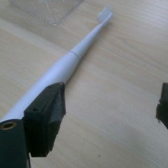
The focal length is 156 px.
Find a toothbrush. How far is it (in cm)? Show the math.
Pixel: (65, 66)
Endpoints: (53, 64), (68, 78)
Size in the image = √((68 − 53)² + (78 − 64)²) = 21 px
True size ≈ 2.2 cm
Distance = focal length × true size ÷ size in the image = 156 × 2.2 ÷ 21 = 16.3 cm
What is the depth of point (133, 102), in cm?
16.5
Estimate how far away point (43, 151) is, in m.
0.069
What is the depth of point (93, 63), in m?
0.188
